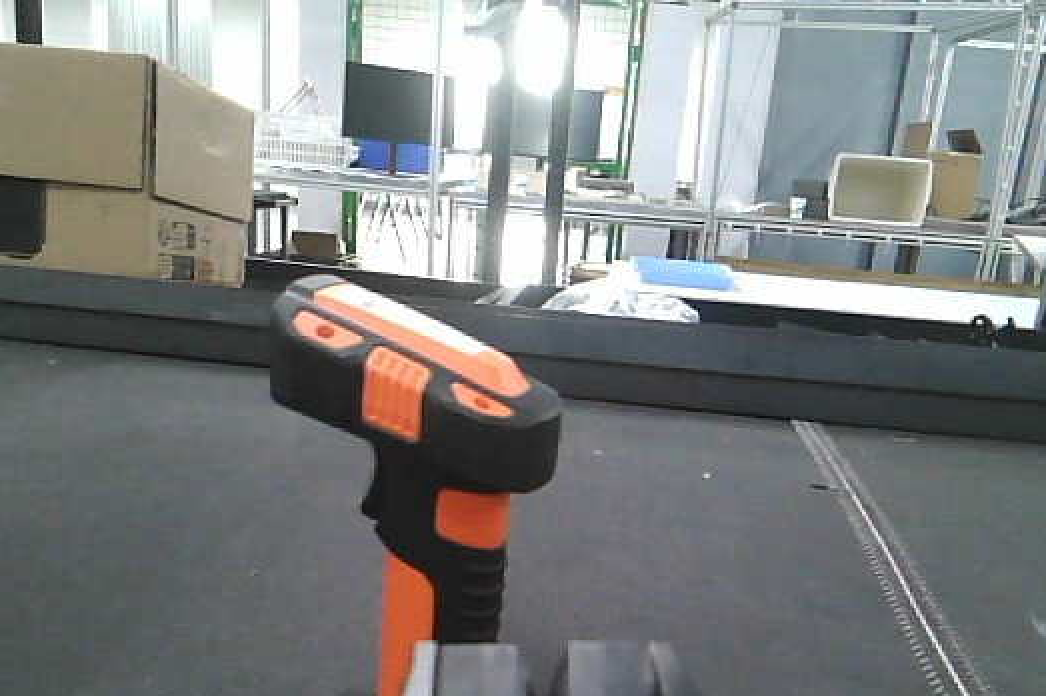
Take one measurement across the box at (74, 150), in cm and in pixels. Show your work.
True size ≈ 21.6 cm
Opposite edges: (65, 268), (83, 51)
Size in pixels = √((83 - 65)² + (268 - 51)²) = 218 px
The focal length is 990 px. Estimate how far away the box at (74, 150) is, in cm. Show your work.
Distance = focal length × true size / size in pixels = 990 × 21.6 / 218 = 98.1 cm
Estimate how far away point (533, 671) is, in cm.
48.7
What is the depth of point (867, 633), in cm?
55.2
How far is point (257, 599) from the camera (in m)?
0.533
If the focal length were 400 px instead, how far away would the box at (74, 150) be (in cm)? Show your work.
Distance = focal length × true size / size in pixels = 400 × 21.6 / 218 = 39.6 cm
